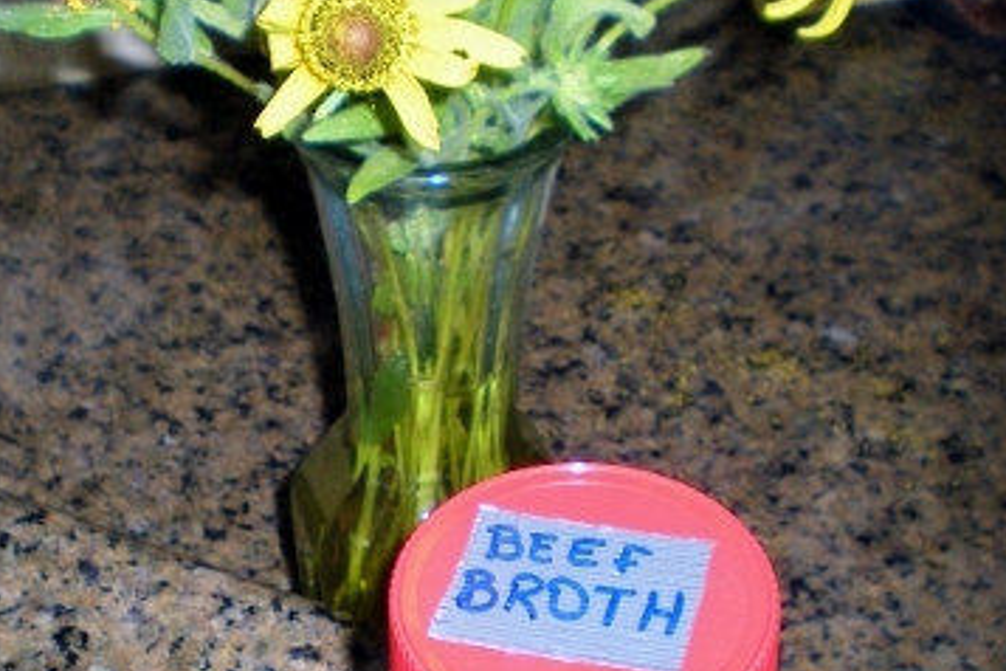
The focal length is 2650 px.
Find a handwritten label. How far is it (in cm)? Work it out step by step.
Pixel: (576, 590)
Opposite edges: (449, 585), (703, 599)
Size in pixels = sqrt((703 - 449)^2 + (599 - 585)^2) = 254 px
True size ≈ 6.9 cm
Depth = focal length * true size / size in pixels = 2650 * 6.9 / 254 = 72.0 cm
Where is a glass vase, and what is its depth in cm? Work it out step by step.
Pixel: (415, 356)
Opposite edges: (348, 616), (472, 164)
Size in pixels = sqrt((472 - 348)^2 + (616 - 164)^2) = 469 px
True size ≈ 14.6 cm
Depth = focal length * true size / size in pixels = 2650 * 14.6 / 469 = 82.5 cm
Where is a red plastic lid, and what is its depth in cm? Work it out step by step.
Pixel: (584, 635)
Opposite edges: (390, 627), (776, 644)
Size in pixels = sqrt((776 - 390)^2 + (644 - 627)^2) = 386 px
True size ≈ 10.4 cm
Depth = focal length * true size / size in pixels = 2650 * 10.4 / 386 = 71.4 cm
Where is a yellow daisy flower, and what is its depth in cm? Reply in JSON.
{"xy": [373, 12], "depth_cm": 68.9}
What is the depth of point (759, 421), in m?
1.07
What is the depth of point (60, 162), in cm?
121.9
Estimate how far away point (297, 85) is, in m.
0.71
